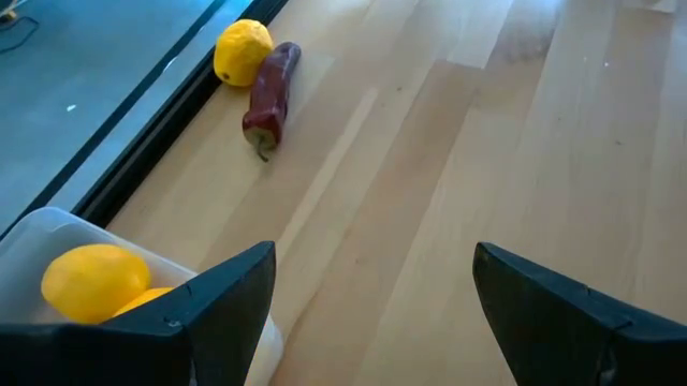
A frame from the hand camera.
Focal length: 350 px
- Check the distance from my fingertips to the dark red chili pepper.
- 210 mm
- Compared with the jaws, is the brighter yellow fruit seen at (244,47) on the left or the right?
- left
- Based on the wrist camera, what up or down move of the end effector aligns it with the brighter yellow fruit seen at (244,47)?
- up: 76 mm
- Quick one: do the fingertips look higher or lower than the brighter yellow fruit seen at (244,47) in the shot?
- lower
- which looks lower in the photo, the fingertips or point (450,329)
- point (450,329)
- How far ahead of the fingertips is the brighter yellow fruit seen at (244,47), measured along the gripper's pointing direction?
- 247 mm
